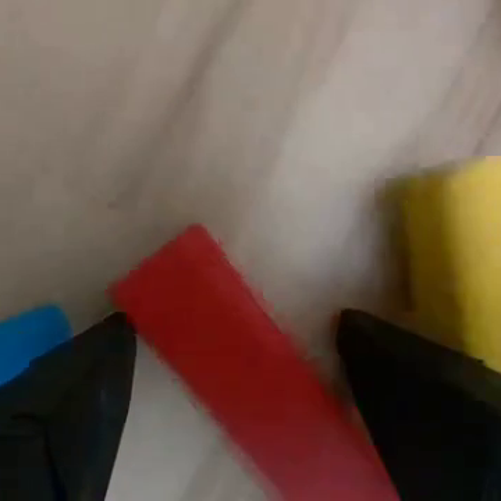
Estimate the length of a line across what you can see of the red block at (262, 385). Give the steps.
True span ≈ 2.3 cm
Opposite edges: (217, 421), (300, 357)
Span in pixels = sqrt((300 - 217)^2 + (421 - 357)^2) = 105 px
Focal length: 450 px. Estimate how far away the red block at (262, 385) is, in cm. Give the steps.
Distance from the camera = focal length * true span / span in pixels = 450 * 2.3 / 105 = 9.9 cm
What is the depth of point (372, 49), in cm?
10.5
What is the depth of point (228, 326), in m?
0.098
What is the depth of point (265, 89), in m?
0.106
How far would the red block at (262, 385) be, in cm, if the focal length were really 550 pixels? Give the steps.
Distance from the camera = focal length * true span / span in pixels = 550 * 2.3 / 105 = 12.0 cm
